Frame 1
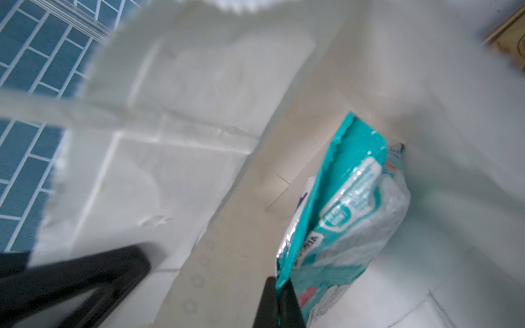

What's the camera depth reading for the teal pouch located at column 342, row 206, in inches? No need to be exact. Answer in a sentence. The camera is separated from the teal pouch located at column 342, row 206 by 3 inches.
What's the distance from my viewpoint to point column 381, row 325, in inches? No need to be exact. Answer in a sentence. In this image, the depth of point column 381, row 325 is roughly 7 inches.
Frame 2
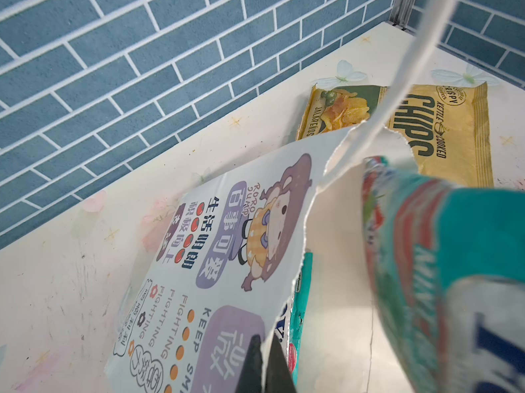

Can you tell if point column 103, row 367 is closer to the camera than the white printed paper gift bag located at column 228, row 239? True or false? False
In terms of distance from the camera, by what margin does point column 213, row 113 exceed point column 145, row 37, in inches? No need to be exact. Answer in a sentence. The depth of point column 213, row 113 minus the depth of point column 145, row 37 comes out to 6 inches.
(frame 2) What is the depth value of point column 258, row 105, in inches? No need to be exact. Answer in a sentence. The camera's distance to point column 258, row 105 comes out to 21 inches.
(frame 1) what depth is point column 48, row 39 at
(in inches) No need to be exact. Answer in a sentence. From the lens, point column 48, row 39 is about 22 inches away.
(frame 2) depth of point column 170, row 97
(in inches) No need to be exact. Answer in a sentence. The camera sees point column 170, row 97 at a depth of 18 inches.
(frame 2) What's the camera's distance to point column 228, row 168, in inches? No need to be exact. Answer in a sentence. The depth of point column 228, row 168 is 18 inches.
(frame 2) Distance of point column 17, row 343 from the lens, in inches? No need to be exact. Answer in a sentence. From where the picture was taken, point column 17, row 343 is about 14 inches away.
